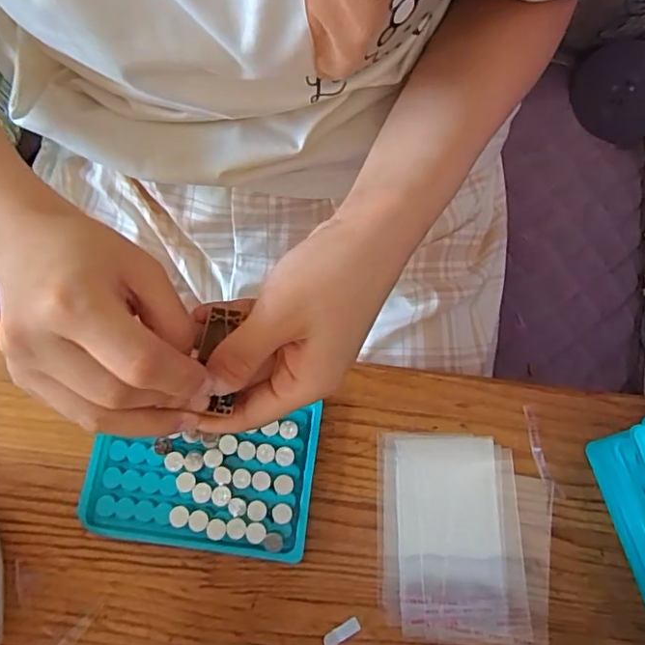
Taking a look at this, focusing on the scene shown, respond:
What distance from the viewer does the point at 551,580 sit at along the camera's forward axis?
31.6 centimetres

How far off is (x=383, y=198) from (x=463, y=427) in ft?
0.551

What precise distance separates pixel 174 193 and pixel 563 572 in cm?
32.5

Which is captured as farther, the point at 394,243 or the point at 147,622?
the point at 147,622

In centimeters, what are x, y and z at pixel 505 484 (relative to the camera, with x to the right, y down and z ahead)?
(11.0, 9.6, 33.0)

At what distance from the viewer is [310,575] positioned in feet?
1.056

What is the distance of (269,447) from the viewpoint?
1.082 feet

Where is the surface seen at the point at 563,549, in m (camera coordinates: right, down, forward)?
(0.140, 0.131, 0.319)

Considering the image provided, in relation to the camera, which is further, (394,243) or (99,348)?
(394,243)

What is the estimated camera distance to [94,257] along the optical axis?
22.5 cm

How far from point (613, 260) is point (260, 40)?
0.367 meters

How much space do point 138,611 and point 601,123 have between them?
0.510 metres

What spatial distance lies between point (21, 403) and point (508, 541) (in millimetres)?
308

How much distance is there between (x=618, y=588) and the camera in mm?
314

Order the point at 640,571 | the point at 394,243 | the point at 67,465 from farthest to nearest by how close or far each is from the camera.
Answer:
the point at 67,465 > the point at 640,571 > the point at 394,243

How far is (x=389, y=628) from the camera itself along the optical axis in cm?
31.4

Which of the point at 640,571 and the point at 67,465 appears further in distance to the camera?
the point at 67,465

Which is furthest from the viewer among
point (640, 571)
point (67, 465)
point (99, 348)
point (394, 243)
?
point (67, 465)

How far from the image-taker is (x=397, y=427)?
0.340 meters

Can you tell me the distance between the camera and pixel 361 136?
0.323m

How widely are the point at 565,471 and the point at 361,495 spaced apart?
0.405 ft

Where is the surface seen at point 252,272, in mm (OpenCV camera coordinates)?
(-48, -35, 374)

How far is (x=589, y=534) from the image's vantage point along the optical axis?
32.1 cm
